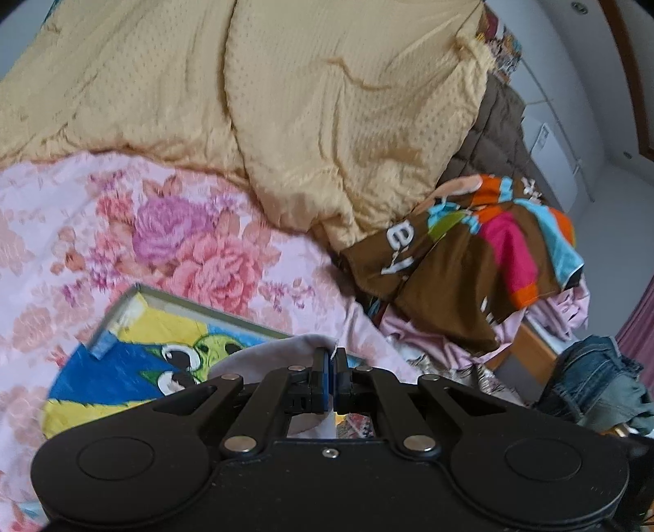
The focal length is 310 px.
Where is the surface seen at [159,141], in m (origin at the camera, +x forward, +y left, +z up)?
(0.422, 0.293, 0.240)

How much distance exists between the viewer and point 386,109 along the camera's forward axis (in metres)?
0.680

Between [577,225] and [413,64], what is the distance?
2470 mm

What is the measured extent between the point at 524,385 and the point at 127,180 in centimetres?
76.9

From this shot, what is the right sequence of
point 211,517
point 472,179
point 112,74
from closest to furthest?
point 211,517
point 112,74
point 472,179

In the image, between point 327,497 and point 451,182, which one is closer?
point 327,497

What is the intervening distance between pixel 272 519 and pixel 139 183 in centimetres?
51.5

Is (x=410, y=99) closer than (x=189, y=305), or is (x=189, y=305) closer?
(x=189, y=305)

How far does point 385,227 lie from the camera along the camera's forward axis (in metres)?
0.599

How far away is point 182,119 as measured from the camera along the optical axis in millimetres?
454

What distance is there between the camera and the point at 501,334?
49.6 centimetres

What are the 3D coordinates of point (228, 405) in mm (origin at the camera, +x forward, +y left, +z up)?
(81, 30, -36)

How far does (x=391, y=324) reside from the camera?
20.55 inches

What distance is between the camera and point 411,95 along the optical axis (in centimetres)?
63.4

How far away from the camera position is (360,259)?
1.783ft

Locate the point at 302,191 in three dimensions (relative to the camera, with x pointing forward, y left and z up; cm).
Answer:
(50.1, 4.8, 15.2)

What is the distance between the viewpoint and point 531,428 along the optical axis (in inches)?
2.24

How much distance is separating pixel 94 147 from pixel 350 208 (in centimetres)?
48.5

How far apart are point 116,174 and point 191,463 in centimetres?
50.3

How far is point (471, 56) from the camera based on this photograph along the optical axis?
1.855 ft

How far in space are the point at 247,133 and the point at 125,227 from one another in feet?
0.973

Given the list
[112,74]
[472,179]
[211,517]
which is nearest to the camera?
[211,517]

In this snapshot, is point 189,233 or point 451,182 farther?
point 451,182
